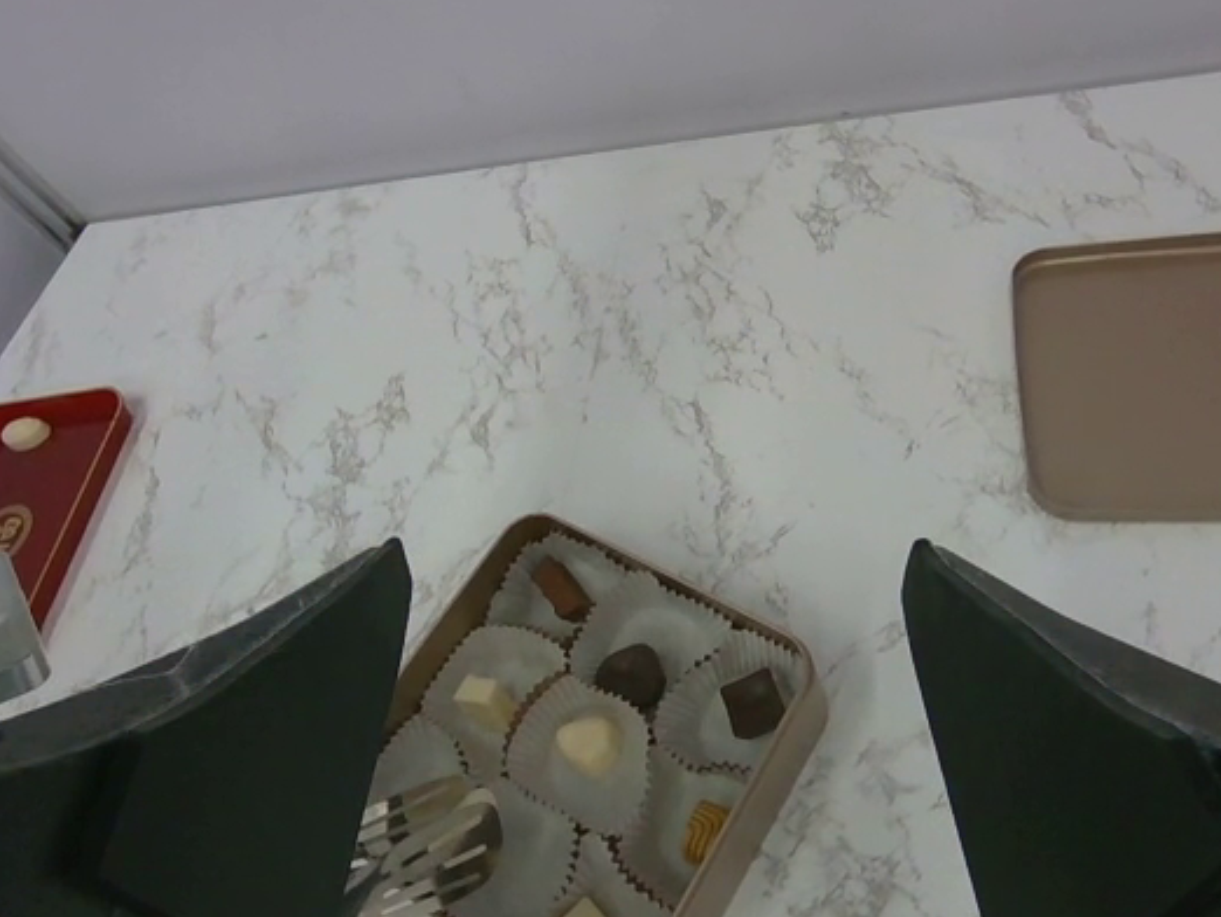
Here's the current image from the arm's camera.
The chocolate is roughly 3 cm across.
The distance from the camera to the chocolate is 45 cm.
